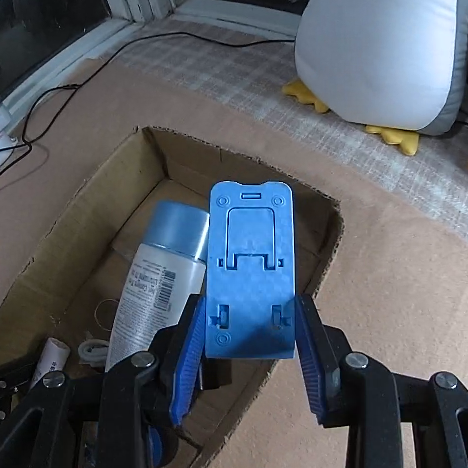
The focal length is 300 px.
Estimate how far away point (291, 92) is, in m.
0.300
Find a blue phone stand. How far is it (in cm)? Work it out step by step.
Position in the image: (250, 262)
Edge pixels: (250, 359), (252, 184)
Apparent span = √((252 − 250)² + (359 − 184)²) = 175 px
Real span ≈ 7.3 cm
Depth = focal length × real span ÷ apparent span = 300 × 7.3 ÷ 175 = 12.5 cm
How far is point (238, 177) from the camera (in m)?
0.204
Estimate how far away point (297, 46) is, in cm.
26.3
